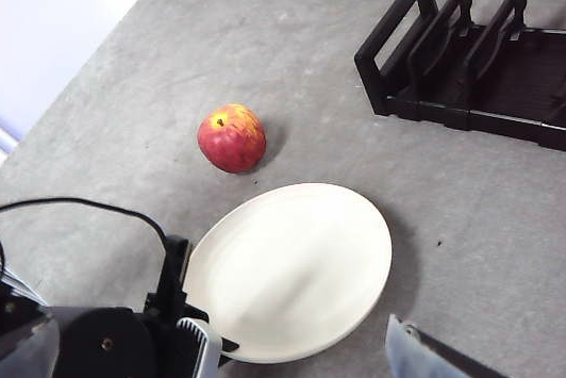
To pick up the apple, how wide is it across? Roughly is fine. 75 mm
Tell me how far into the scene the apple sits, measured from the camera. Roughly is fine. 517 mm
